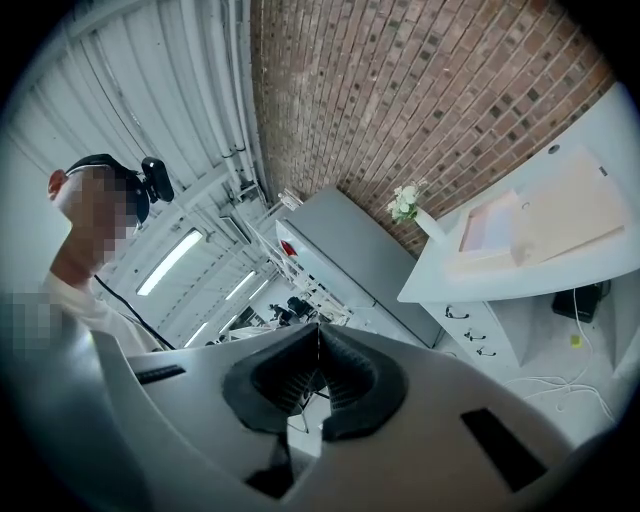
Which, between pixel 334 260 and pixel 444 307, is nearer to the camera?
pixel 444 307

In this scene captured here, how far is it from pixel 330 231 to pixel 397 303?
679 mm

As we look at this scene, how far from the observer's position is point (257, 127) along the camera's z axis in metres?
1.27

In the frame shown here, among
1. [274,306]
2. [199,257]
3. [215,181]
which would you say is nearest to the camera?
[215,181]

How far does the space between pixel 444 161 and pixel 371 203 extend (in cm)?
60.8

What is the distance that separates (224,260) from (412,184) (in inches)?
149.09

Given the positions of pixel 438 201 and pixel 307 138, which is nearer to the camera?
pixel 438 201

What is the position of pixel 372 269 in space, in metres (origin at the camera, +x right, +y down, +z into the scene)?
(0.346, 0.118, 0.995)

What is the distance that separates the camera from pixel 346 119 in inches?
28.71

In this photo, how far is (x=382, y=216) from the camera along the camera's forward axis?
1139mm

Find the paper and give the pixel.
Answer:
(490, 222)

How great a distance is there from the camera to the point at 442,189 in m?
0.66

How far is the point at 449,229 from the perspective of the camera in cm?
61.3

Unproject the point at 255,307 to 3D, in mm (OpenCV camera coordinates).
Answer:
(-2038, 1716, 4337)

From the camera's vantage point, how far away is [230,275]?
3.98 metres

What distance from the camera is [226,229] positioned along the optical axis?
2.69m

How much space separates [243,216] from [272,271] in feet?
8.30

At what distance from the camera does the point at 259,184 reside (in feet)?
7.73
